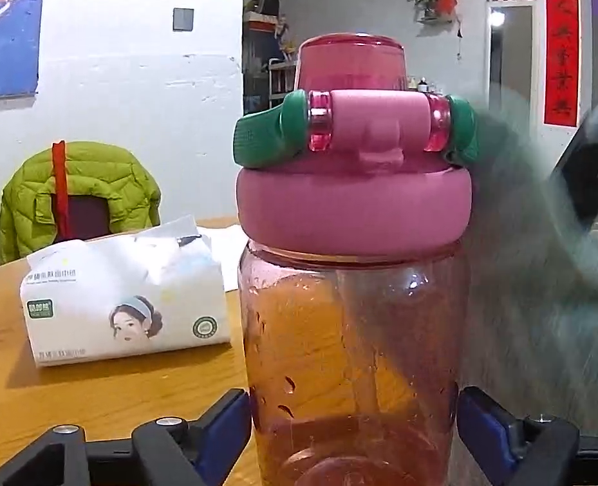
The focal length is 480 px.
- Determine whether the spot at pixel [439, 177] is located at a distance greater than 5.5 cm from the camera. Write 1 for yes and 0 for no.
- 1
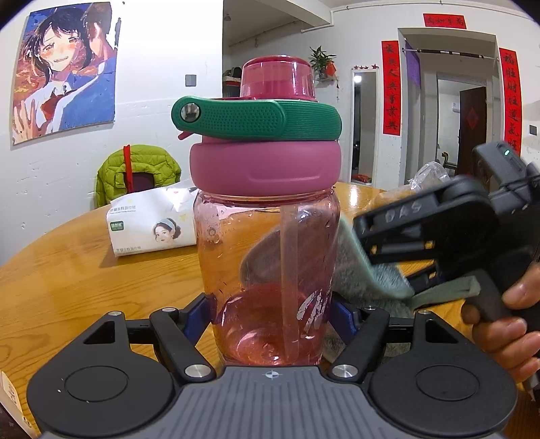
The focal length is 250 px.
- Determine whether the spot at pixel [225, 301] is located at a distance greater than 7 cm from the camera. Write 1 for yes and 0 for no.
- 1
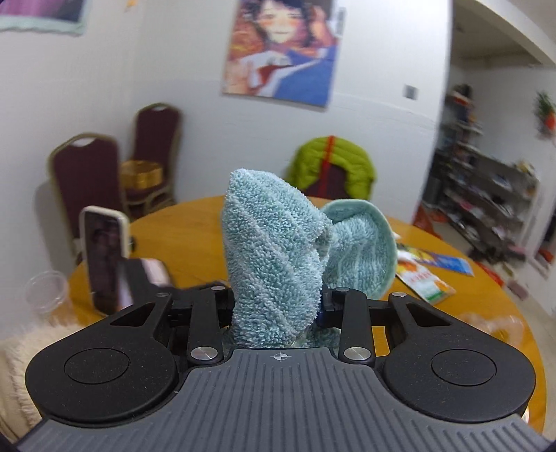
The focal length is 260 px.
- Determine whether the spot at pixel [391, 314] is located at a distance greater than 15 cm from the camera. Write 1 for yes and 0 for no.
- 0
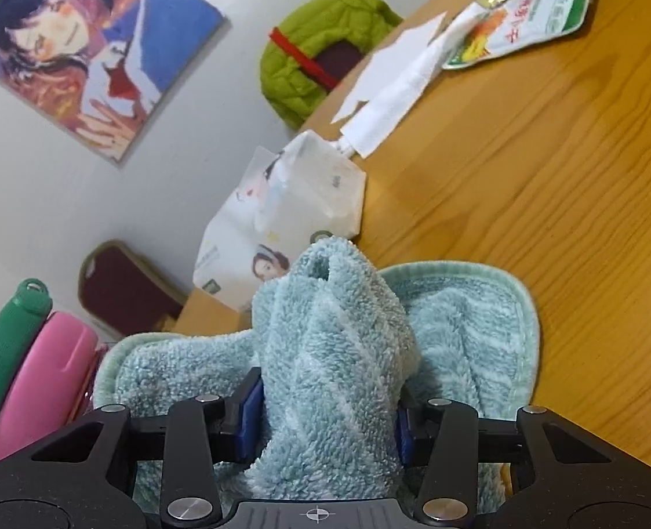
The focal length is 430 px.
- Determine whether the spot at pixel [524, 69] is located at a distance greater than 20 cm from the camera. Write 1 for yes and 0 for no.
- 1
